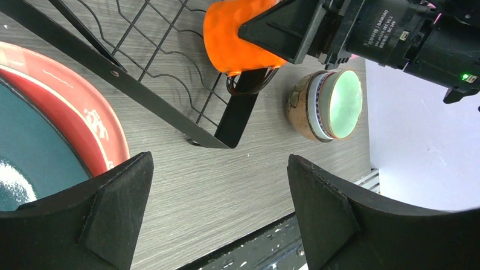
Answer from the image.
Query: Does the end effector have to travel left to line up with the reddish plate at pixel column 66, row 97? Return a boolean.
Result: true
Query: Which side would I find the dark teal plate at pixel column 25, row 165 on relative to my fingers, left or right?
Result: left
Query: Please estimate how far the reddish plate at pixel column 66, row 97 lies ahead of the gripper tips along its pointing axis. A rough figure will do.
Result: 0.07 m
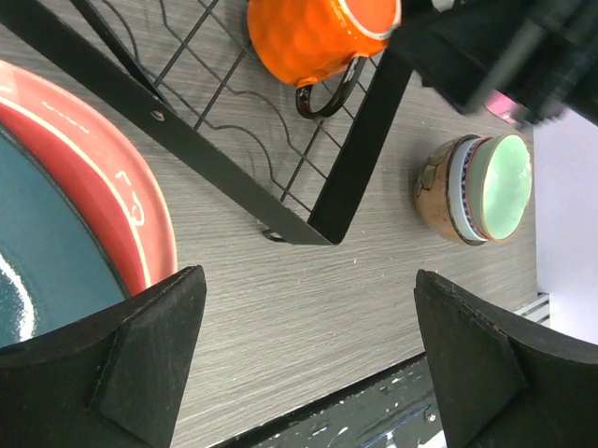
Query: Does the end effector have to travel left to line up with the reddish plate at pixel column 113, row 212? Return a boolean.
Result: true
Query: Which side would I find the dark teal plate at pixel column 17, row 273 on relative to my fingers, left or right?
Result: left
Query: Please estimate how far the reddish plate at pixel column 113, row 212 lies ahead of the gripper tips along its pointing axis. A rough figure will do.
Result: 0.05 m
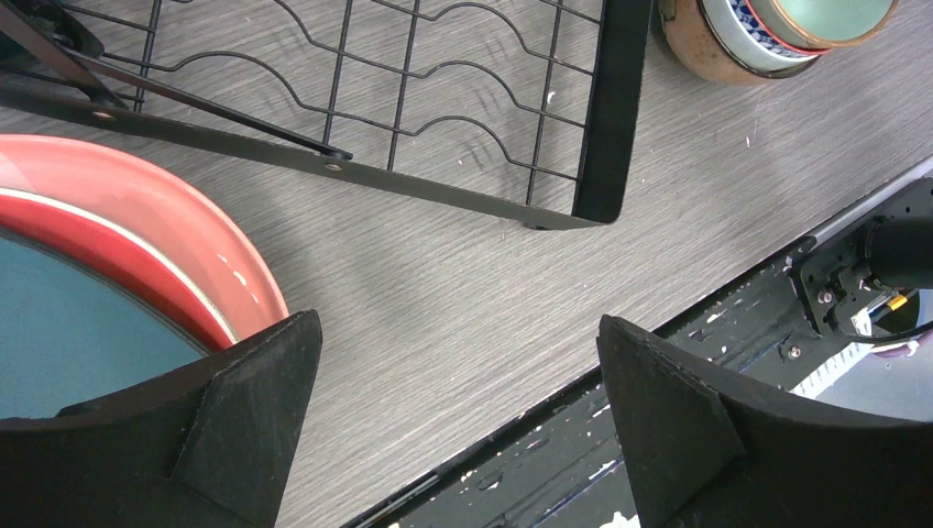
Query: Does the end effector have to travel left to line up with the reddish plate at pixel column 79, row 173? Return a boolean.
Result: true
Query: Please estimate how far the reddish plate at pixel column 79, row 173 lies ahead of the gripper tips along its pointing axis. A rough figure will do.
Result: 0.08 m
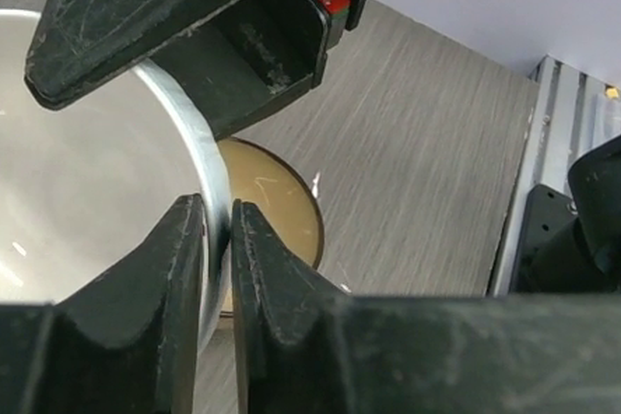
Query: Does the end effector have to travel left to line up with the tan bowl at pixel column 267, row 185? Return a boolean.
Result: false
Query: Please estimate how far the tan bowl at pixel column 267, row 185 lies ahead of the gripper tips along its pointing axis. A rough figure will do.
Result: 0.16 m
